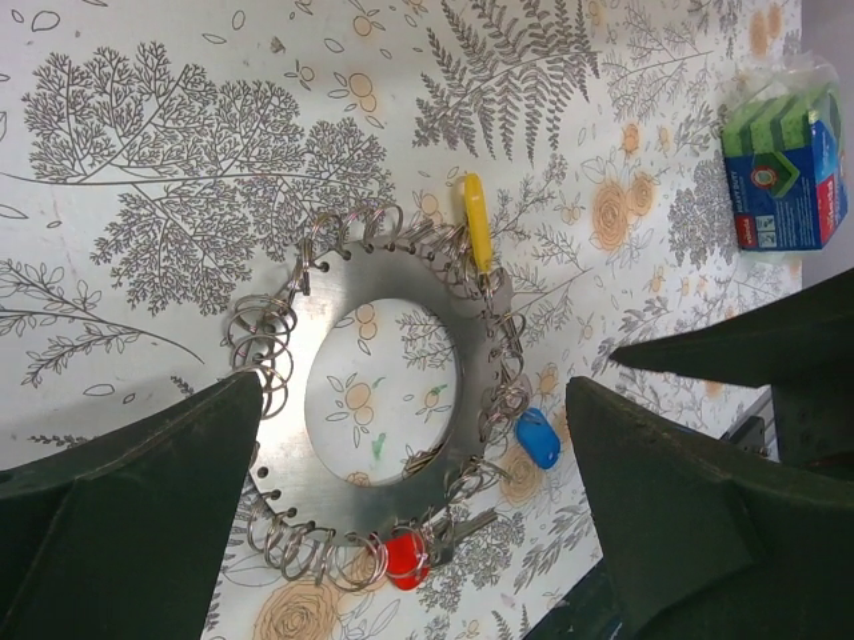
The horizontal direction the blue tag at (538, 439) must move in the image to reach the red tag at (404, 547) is left.
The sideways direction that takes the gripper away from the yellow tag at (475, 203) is left.
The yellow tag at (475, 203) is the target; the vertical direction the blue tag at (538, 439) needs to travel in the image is up.
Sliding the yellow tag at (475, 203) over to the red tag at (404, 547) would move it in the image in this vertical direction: down.
